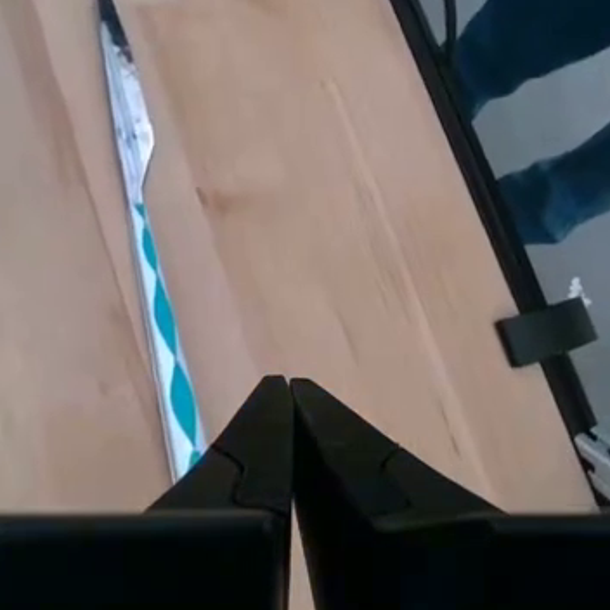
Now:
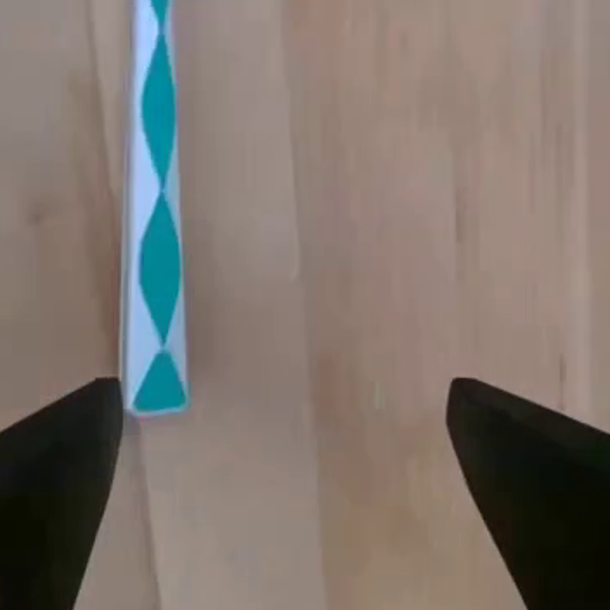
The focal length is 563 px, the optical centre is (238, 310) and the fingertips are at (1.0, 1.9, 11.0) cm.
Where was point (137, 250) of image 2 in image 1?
[167, 393]
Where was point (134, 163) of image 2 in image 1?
[157, 348]
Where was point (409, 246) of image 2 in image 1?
[323, 361]
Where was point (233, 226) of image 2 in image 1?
[217, 370]
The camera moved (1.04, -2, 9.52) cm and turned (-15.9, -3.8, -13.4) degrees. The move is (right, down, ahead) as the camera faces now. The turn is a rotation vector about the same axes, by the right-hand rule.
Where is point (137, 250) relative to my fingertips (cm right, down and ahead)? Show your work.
Same point in image 1: (167, 393)
Lens distortion: small
Corrected for the turn = (167, 393) rotated by (15.9, 3.8, 13.4) degrees = (206, 223)
Parallax in x = 206 − 137 = 69 px
Pixels from centre = 206 − 238 = -32 px
Depth = (focal length × move right − pixels from centre × move ahead) / parallax = (563 × 1.04 − (-32) × 9.52) / 69 = (585.52 − (-304.64)) / 69 = 890.16 / 69 = 12.9 cm
Right of the camera = (x − centre x) × depth / focal length = (137 − 238) × 12.9 / 563 = -2.3 cm
Down from the camera = (y − centre y) × depth / focal length = (250 − 310) × 12.9 / 563 = -1.4 cm
Offset = (right, down, depth) − fingertips = (-2.3, -1.4, 12.9) − (1.0, 1.9, 11.0) = (-3.3, -3.3, 1.9) cm
Between the fingers? no
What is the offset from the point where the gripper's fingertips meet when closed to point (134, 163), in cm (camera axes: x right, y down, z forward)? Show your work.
Same point in image 1: (157, 348)
Lens distortion: small
Corrected for the turn = (157, 348) rotated by (15.9, 3.8, 13.4) degrees = (205, 176)
Parallax in x = 205 − 134 = 71 px
Pixels from centre = 205 − 238 = -33 px
Depth = (focal length × move right − pixels from centre × move ahead) / parallax = (563 × 1.04 − (-33) × 9.52) / 71 = (585.52 − (-314.16)) / 71 = 899.68 / 71 = 12.7 cm
Right of the camera = (x − centre x) × depth / focal length = (134 − 238) × 12.7 / 563 = -2.3 cm
Down from the camera = (y − centre y) × depth / focal length = (163 − 310) × 12.7 / 563 = -3.3 cm
Offset = (right, down, depth) − fingertips = (-2.3, -3.3, 12.7) − (1.0, 1.9, 11.0) = (-3.3, -5.2, 1.7) cm
Between the fingers? no
